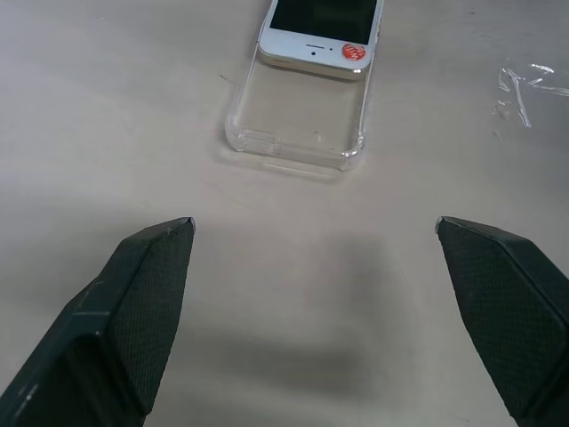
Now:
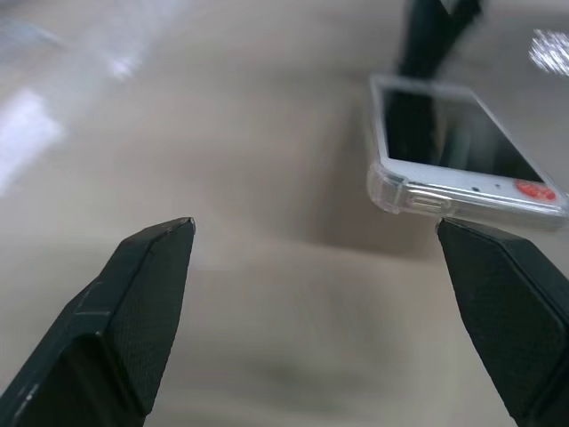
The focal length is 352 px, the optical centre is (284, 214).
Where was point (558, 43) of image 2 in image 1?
out of view
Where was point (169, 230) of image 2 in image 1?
on the gripper
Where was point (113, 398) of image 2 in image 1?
on the gripper
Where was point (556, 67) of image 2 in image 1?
out of view
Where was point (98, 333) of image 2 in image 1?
on the gripper
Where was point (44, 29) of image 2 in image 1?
out of view
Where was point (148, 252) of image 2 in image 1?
on the gripper
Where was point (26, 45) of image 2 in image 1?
out of view
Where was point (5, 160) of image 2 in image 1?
out of view
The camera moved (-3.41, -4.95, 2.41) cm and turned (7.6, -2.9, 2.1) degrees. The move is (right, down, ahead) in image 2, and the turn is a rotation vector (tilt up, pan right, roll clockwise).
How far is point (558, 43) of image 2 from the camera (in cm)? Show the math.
In image 1: out of view, so can't triangulate
Estimated depth ≈ 22.4 cm
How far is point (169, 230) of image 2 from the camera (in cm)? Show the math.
In image 1: it moves with the camera, so can't triangulate
Estimated depth ≈ 8.4 cm
